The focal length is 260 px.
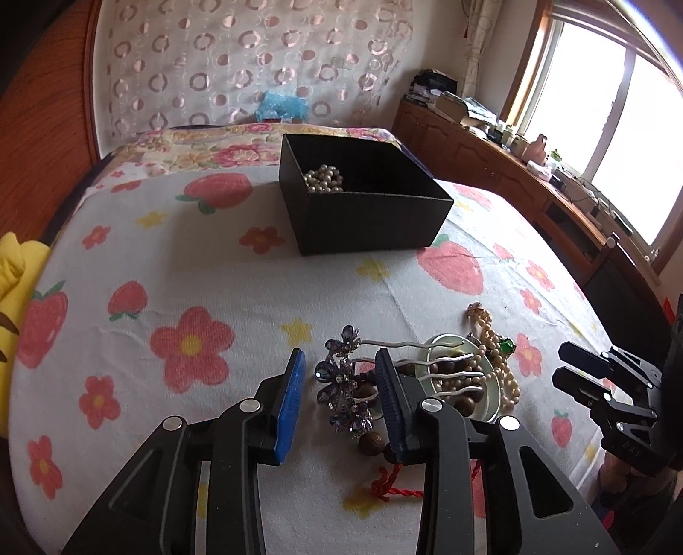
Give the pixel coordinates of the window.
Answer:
(615, 141)

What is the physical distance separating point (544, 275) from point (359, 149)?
29.0cm

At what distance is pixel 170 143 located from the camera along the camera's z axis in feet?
2.785

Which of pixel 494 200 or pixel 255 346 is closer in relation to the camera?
pixel 255 346

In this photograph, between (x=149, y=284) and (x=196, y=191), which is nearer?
(x=149, y=284)

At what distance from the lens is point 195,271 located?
16.9 centimetres

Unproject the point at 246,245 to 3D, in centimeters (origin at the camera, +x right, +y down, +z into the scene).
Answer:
(-7.4, -3.5, 19.5)

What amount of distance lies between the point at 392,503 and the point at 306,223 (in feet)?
0.591

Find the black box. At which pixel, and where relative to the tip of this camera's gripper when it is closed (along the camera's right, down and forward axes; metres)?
[363, 205], offset (0.016, -0.094, 0.045)

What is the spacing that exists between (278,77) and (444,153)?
1.308 meters

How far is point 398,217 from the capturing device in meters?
0.195

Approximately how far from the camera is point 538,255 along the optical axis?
0.309 meters

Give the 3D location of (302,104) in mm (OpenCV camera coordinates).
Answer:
(-285, -1371, 1569)

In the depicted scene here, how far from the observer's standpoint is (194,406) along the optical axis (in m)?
0.114

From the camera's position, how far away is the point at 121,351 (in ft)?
0.384

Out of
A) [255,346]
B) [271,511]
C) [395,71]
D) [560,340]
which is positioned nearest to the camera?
[271,511]

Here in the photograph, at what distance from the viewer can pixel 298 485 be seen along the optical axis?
0.331 ft

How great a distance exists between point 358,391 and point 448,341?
0.073 meters

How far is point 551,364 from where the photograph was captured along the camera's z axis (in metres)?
0.183
